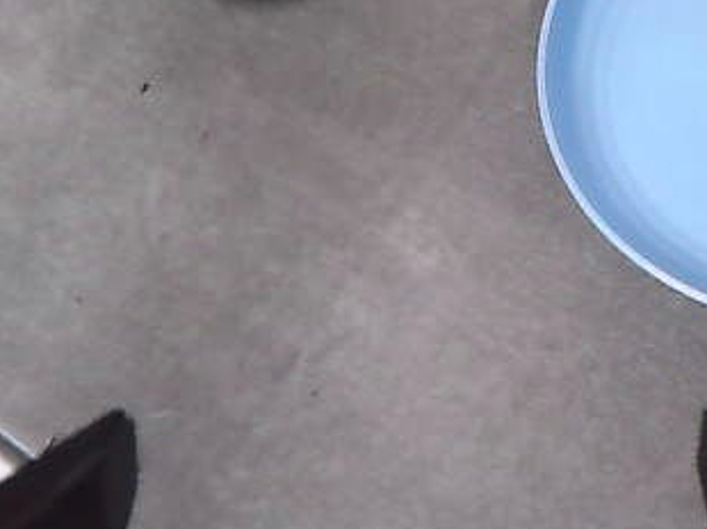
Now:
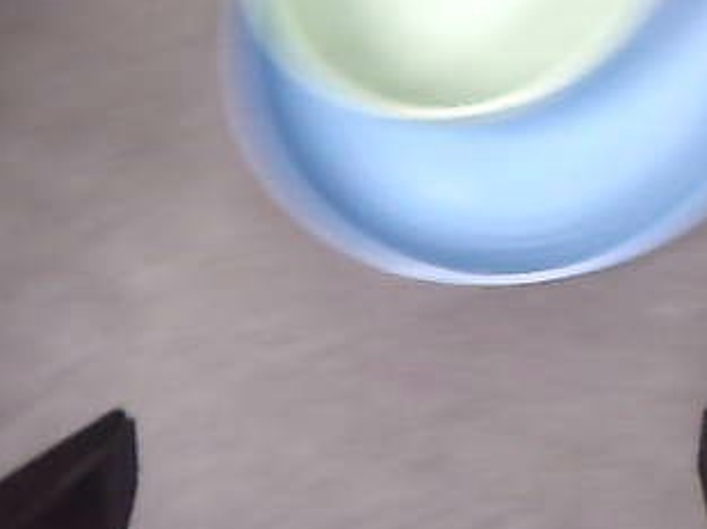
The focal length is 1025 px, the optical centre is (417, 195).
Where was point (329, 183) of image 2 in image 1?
[617, 193]
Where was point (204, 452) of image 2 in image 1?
[462, 437]
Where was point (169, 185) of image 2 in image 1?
[457, 175]
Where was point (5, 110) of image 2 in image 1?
[313, 85]
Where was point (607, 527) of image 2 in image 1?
out of view
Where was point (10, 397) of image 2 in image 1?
[288, 353]
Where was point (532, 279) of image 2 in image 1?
out of view
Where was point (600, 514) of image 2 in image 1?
out of view
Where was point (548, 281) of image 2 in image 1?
out of view
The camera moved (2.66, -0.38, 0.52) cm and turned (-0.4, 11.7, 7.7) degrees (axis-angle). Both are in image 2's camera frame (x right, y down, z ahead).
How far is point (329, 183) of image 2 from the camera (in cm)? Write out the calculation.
Match in image 1: (617, 193)
Lens distortion: small
With the camera's turn undone = (617, 193) rotated by (0.4, -11.7, -7.7) degrees = (403, 174)
Parallax in x = 403 − 329 = 74 px
Pixels from centre = 403 − 417 = -14 px
Depth = (focal length × move right − pixels from centre × move ahead) ÷ parallax = (1025 × 2.66 − (-14) × 0.52) ÷ 74 = (2726.5 − (-7.28)) ÷ 74 = 2733.78 ÷ 74 = 36.9 cm
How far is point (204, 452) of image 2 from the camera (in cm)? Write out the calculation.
Match in image 1: (462, 437)
Lens distortion: small
With the camera's turn undone = (462, 437) rotated by (0.4, -11.7, -7.7) degrees = (284, 437)
Parallax in x = 284 − 204 = 80 px
Pixels from centre = 284 − 417 = -133 px
Depth = (focal length × move right − pixels from centre × move ahead) ÷ parallax = (1025 × 2.66 − (-133) × 0.52) ÷ 80 = (2726.5 − (-69.16)) ÷ 80 = 2795.66 ÷ 80 = 34.9 cm
